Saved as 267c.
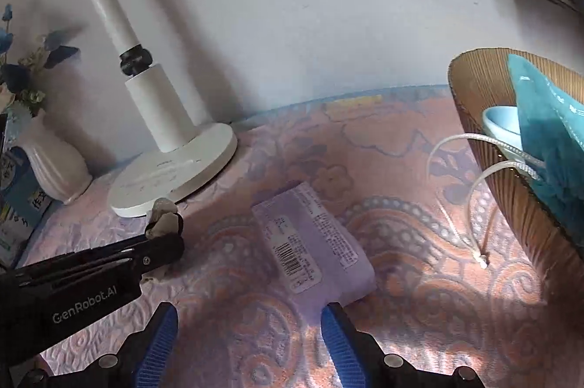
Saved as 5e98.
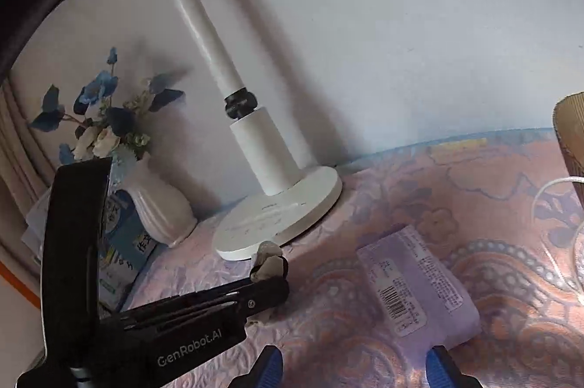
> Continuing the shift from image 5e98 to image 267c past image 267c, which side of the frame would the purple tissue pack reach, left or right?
Left.
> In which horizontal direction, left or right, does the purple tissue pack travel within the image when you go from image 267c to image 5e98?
Right.
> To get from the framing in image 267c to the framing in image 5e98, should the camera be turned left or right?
Left.
